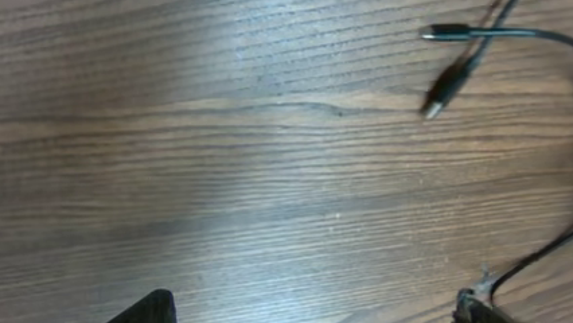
Operator: Estimate how far from the lens the point at (x=312, y=167) is.
Options: 289mm | 199mm
Robot: 289mm
Operator: Check whether the distance from the camera to the point at (x=12, y=292) is below 570mm.
Options: No | Yes
Robot: Yes
Operator: In three-dimensional space, how far apart are the point at (x=12, y=292) and the point at (x=471, y=182)?
Options: 311mm | 454mm | 664mm | 213mm
Robot: 311mm
Operator: what is distance between the point at (x=312, y=167) and the point at (x=16, y=185)
Options: 174mm | 378mm | 825mm | 1797mm
Robot: 174mm
Operator: What's the depth of the point at (x=382, y=50) in this frame?
Options: 279mm | 473mm
Robot: 279mm
